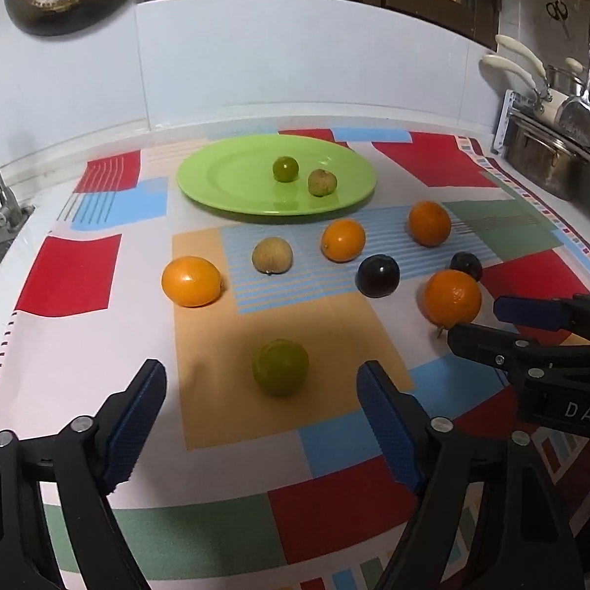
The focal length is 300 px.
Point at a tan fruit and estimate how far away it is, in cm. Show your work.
Position in the image: (272, 255)
Edge pixels: (251, 256), (293, 256)
Span in the image = 293 - 251 = 42 px
Actual span ≈ 2.9 cm
Distance from the camera = focal length * actual span / span in the image = 300 * 2.9 / 42 = 20.7 cm
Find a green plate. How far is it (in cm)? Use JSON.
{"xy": [214, 186], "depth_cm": 30.0}
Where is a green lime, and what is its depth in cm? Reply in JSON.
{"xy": [280, 366], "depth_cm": 14.0}
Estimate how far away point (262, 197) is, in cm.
28.8
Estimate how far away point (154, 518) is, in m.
0.101
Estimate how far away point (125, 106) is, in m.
0.351
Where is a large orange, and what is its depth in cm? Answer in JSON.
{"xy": [452, 295], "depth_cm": 15.5}
